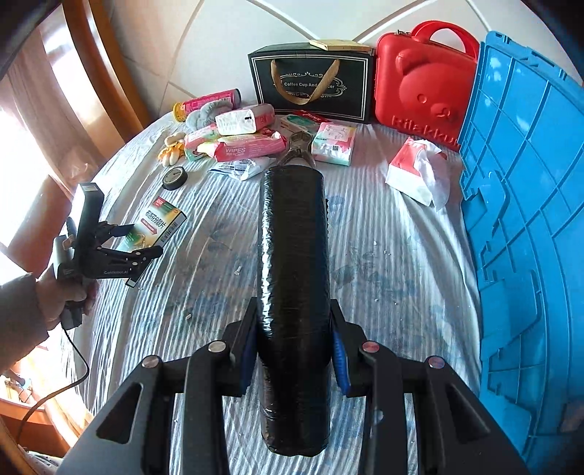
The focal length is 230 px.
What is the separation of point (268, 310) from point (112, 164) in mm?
780

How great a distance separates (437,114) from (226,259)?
0.48 metres

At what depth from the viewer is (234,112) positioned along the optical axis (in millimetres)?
377

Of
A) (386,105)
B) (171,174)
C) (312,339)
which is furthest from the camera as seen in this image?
(171,174)

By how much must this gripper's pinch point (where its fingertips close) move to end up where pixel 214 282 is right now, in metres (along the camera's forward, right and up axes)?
(0.171, -0.109, -0.014)

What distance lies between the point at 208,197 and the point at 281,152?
15.7 cm

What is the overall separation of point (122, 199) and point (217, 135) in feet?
0.91

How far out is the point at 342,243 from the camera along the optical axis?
0.31 metres

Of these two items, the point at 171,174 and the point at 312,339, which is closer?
the point at 312,339

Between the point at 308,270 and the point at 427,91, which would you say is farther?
the point at 427,91

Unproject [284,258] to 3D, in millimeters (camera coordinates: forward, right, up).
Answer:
(101, -3, -5)

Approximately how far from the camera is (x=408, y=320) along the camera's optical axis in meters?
0.24

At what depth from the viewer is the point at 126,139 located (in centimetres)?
67.7

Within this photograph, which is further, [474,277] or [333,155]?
[333,155]

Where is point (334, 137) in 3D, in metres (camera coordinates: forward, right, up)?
(0.356, 0.074, 0.192)

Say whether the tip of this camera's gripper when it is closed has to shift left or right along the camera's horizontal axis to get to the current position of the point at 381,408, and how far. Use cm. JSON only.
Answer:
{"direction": "right", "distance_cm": 2.4}

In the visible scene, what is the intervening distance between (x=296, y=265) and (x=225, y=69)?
720mm

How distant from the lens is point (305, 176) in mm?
112

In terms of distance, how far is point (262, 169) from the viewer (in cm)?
38.7

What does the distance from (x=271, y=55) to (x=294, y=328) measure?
20.83 inches

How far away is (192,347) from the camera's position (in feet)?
0.84

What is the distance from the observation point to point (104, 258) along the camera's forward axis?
186mm

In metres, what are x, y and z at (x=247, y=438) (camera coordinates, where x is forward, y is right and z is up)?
(0.193, -0.054, -0.230)

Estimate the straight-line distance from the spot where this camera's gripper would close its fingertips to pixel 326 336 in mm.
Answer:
36

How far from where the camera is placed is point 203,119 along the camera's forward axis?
0.46 metres

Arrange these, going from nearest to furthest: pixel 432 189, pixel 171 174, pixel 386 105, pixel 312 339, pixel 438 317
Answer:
1. pixel 312 339
2. pixel 438 317
3. pixel 432 189
4. pixel 386 105
5. pixel 171 174

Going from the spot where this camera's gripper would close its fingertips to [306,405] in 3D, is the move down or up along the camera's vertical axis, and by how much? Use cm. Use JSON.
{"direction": "down", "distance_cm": 3.6}
